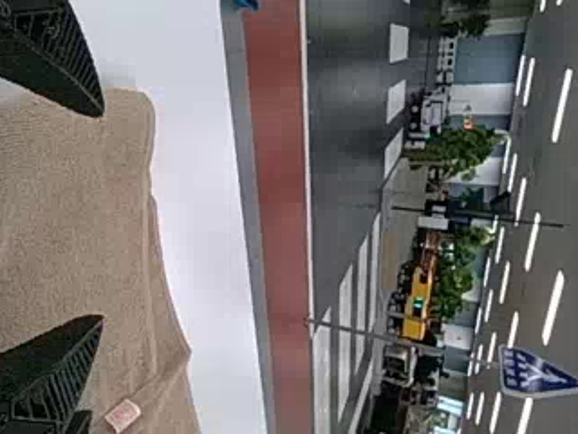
**Question:** ok so the surface at column 60, row 203 and the surface at column 425, row 232, which one is further away from the camera in this shot
Return JSON.
**Answer:** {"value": "surface at column 425, row 232"}

**Question:** How far off is the surface at column 519, row 304 from whoever took this picture? [cm] Return JSON.
**Answer:** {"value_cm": 805}

**Question:** Give an estimate of the distance between the surface at column 293, row 17 and the surface at column 425, row 232. [cm] Return JSON.
**Answer:** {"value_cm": 944}

